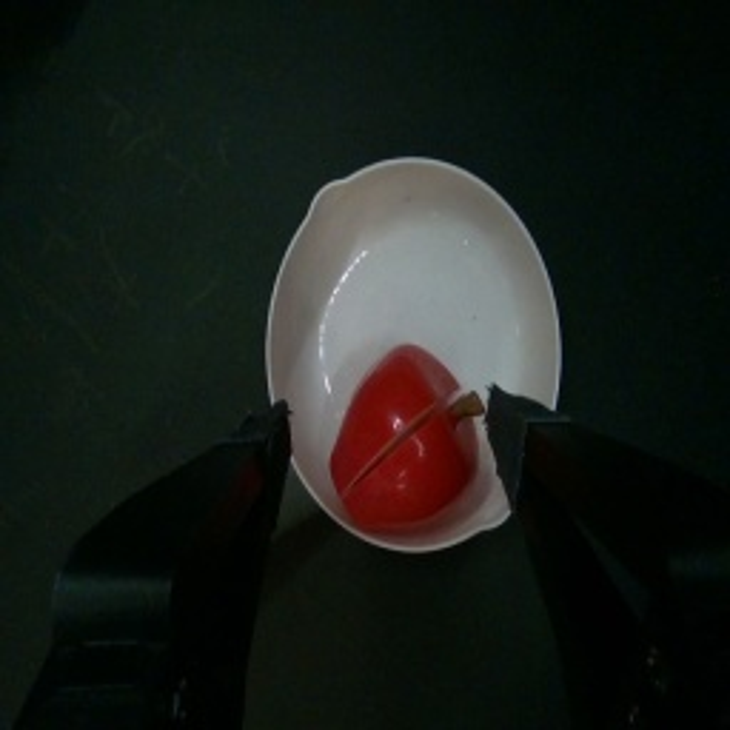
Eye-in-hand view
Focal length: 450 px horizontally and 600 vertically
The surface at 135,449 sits 20.1cm from the camera.
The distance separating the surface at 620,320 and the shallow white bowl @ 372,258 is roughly 11.1cm.
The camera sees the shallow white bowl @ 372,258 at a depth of 19.8cm.
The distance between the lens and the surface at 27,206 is 20.9cm.
